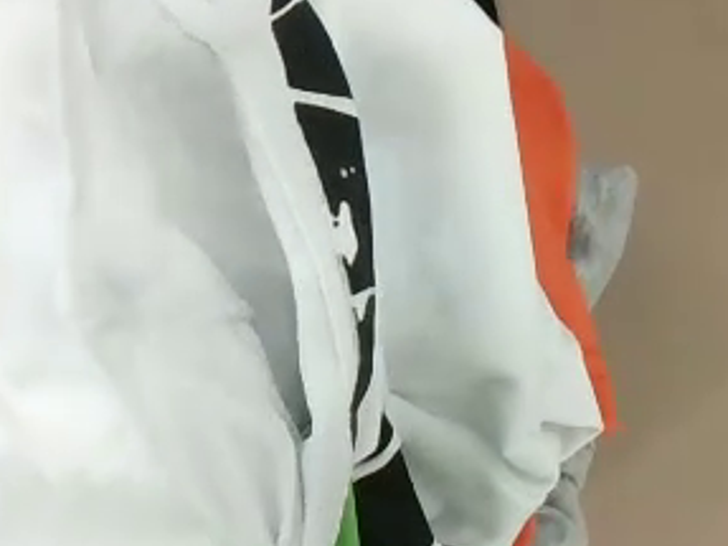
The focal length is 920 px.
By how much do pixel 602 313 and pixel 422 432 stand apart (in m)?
0.180

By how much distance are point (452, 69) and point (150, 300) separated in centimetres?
6.7

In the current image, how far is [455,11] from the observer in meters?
0.159

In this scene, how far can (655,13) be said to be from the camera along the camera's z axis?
312 mm

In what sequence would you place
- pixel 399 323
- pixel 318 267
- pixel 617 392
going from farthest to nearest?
pixel 617 392 → pixel 399 323 → pixel 318 267

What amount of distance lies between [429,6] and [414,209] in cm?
3.6

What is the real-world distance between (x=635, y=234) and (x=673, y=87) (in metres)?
0.055

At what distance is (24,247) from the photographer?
0.466ft

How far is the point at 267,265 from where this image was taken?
12.9 centimetres

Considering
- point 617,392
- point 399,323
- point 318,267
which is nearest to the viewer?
point 318,267

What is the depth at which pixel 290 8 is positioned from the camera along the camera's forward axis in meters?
0.137

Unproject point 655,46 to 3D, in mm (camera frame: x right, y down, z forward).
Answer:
(107, -80, 314)

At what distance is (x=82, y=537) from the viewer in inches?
5.76

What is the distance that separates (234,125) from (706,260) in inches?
9.61

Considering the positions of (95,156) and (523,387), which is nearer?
(95,156)

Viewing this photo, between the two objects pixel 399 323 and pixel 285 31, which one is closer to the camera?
pixel 285 31

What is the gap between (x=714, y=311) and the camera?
0.328 m

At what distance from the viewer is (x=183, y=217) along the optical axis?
0.425 ft

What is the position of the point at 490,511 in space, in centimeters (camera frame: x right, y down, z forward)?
(2.5, 4.6, 17.3)

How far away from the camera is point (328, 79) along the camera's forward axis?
0.135 m

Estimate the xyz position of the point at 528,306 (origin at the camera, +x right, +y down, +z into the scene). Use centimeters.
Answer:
(3.0, 0.6, 16.2)

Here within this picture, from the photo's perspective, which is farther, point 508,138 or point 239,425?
point 508,138
